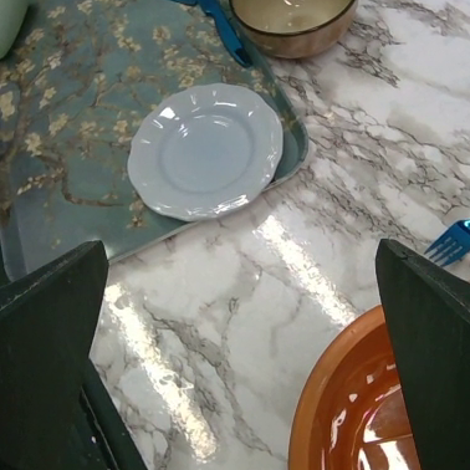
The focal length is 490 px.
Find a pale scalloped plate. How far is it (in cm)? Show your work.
Location: (207, 149)
Opposite edges: (150, 208), (260, 97)
Size in pixels = √((260 − 150)² + (208 − 97)²) = 156 px
Physical size ≈ 14.8 cm
Depth = focal length × physical size ÷ size in pixels = 490 × 14.8 ÷ 156 = 46.5 cm
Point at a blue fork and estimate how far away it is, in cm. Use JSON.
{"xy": [459, 240], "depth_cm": 39.6}
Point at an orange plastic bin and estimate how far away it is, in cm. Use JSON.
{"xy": [358, 397], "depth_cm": 32.1}
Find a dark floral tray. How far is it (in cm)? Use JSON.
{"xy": [70, 98], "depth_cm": 54.9}
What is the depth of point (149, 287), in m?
0.431
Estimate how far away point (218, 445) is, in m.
0.361
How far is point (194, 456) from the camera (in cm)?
36.1
